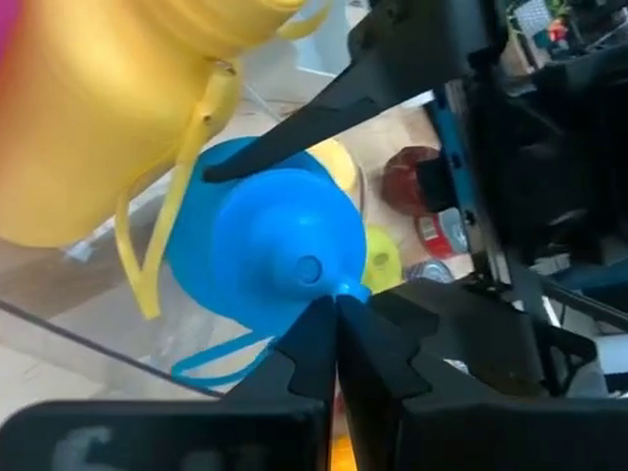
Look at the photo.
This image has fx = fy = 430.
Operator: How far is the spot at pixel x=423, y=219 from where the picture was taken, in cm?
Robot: 52.0 centimetres
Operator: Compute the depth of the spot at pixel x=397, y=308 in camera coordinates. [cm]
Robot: 15.5 centimetres
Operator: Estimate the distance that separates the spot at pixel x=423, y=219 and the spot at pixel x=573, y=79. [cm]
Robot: 38.7 centimetres
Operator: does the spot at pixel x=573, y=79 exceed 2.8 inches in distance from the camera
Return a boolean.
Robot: true
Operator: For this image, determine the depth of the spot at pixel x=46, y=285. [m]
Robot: 0.211 metres
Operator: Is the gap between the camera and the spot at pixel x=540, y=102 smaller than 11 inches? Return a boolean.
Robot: true
